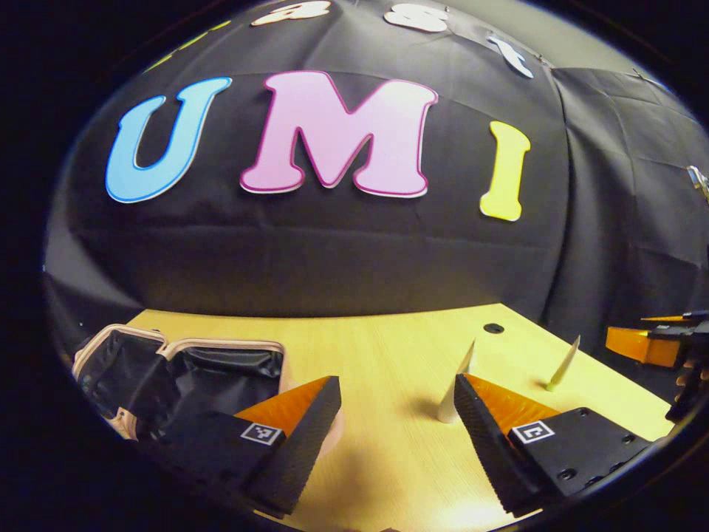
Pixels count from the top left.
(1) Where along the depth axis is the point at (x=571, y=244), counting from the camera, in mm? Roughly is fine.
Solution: 573 mm
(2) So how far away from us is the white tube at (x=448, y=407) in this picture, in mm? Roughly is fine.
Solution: 224 mm
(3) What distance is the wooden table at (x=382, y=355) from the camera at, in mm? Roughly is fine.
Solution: 408 mm
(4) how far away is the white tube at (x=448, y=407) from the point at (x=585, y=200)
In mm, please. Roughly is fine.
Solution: 912 mm
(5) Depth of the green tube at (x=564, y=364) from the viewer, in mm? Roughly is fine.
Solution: 227 mm
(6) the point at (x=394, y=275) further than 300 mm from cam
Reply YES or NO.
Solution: YES
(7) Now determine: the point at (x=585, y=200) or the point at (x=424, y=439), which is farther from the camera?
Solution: The point at (x=585, y=200)
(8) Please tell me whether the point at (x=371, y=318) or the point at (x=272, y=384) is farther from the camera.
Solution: The point at (x=371, y=318)
